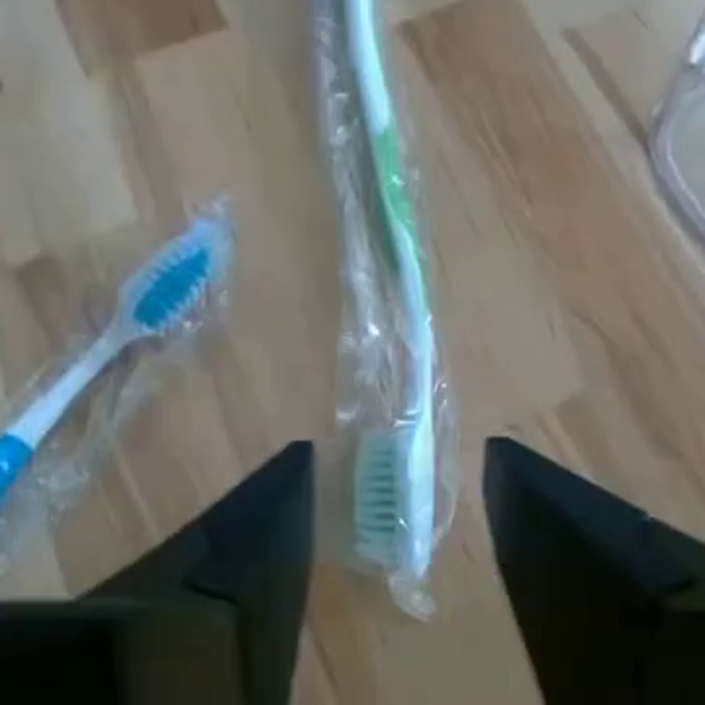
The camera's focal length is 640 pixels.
Q: Across and up/down, how far is the blue-and-white toothbrush at 169,284 from where the TCP is pointing in mm? Leave out the unit. Count right and down as positive.
A: [-51, -20]
Q: Guess how far the blue-and-white toothbrush at 169,284 is from the lens. Answer in mm. Leave out the unit.
A: 143
